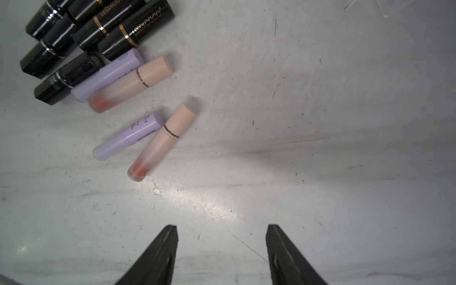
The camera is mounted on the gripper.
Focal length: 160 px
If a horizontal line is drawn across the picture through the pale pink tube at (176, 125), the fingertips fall below it.
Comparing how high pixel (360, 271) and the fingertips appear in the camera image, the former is lower.
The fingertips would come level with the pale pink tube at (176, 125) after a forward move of 9.2 cm.
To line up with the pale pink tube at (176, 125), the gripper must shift left.
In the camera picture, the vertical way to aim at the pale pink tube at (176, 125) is up.
